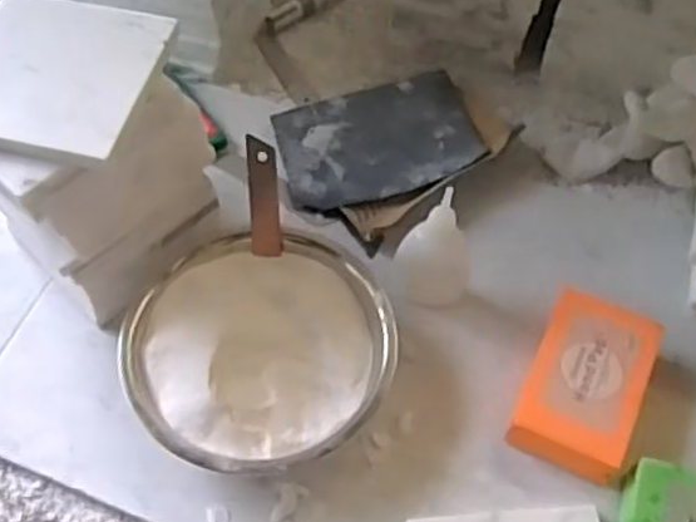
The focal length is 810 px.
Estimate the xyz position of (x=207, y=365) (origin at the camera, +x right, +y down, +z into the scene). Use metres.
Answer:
(-0.077, 0.057, 0.440)

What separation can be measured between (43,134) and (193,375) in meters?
0.15

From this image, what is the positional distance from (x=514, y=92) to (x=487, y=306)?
0.652ft

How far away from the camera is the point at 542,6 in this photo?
601 mm

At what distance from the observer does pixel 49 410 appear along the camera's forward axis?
1.538 feet

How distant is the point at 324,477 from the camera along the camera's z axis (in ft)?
1.48

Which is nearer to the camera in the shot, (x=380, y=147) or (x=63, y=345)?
(x=63, y=345)

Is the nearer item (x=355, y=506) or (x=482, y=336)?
(x=355, y=506)

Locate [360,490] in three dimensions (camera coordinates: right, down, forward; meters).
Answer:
(0.007, 0.126, 0.448)

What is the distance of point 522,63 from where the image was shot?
636 mm

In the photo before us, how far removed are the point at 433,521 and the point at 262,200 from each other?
0.21 m

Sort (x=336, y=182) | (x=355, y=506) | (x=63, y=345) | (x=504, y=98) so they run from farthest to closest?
(x=504, y=98), (x=336, y=182), (x=63, y=345), (x=355, y=506)

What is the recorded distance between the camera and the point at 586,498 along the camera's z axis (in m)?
0.44

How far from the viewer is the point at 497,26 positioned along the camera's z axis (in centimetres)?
61.0

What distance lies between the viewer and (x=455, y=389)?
0.48 metres

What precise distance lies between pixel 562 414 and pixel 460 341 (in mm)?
83

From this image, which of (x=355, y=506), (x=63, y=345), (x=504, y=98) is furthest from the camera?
(x=504, y=98)

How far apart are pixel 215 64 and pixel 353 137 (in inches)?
4.85

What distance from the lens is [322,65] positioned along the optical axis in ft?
2.14

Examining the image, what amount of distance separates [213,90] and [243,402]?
10.79 inches

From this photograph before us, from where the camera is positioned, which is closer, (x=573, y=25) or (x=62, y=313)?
(x=62, y=313)

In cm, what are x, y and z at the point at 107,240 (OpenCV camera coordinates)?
(-13.4, -1.2, 44.5)

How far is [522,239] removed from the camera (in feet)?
1.77
